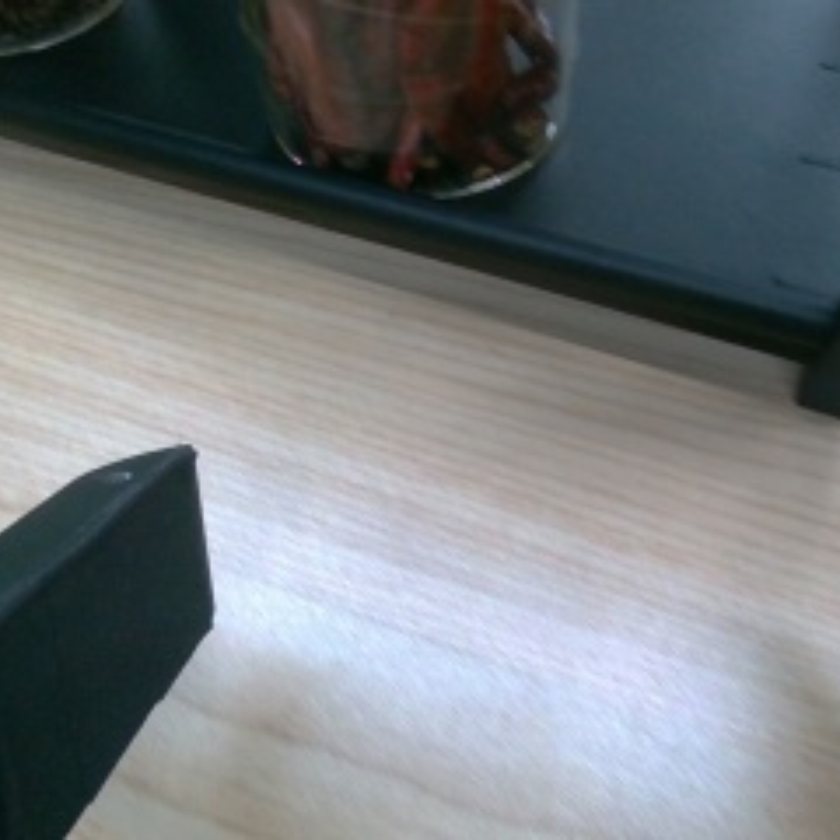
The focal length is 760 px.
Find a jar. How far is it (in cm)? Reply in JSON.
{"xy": [414, 89], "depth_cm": 13.7}
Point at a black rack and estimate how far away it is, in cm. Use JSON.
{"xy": [698, 218], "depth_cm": 14.8}
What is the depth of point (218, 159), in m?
0.153
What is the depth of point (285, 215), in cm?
15.8
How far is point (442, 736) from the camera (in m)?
0.104
